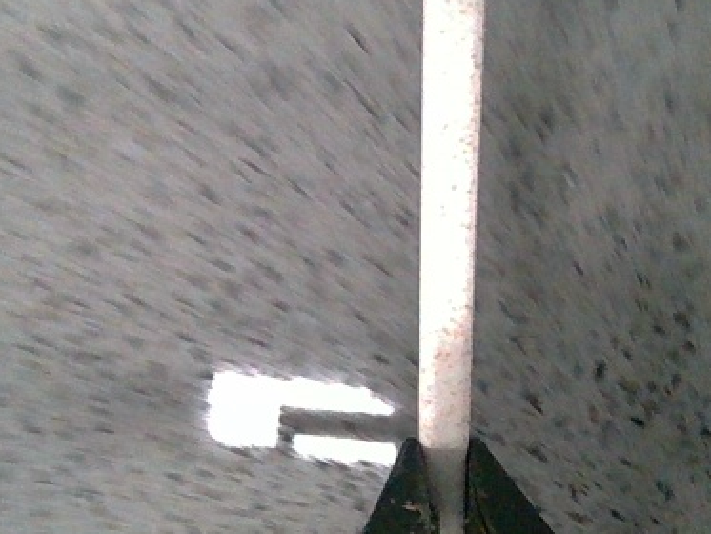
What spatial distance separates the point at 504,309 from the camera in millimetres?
138

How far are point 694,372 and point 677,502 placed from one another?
2.4cm

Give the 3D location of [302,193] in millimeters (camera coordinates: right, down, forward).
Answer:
(-9, -13, 136)

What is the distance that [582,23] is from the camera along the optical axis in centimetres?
13.4

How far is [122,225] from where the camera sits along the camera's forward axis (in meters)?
0.14

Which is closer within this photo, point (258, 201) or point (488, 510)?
point (488, 510)

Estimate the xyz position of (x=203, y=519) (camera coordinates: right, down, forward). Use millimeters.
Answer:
(-29, 48, 143)

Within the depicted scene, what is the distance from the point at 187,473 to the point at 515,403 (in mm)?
63

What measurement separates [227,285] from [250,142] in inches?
1.03

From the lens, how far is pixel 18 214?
0.472ft

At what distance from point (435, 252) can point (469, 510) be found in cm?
2.9

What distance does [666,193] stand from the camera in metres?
0.13

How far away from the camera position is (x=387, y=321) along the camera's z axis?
0.14 meters

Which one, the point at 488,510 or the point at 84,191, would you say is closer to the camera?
the point at 488,510

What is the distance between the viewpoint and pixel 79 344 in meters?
0.14

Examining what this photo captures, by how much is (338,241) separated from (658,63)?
0.07 m

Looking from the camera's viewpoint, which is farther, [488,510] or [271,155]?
[271,155]

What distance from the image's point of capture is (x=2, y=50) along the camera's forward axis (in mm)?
143

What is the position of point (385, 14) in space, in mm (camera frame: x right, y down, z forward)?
(5, -44, 134)

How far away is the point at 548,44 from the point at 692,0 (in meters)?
0.03

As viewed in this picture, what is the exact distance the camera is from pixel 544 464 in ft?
0.45
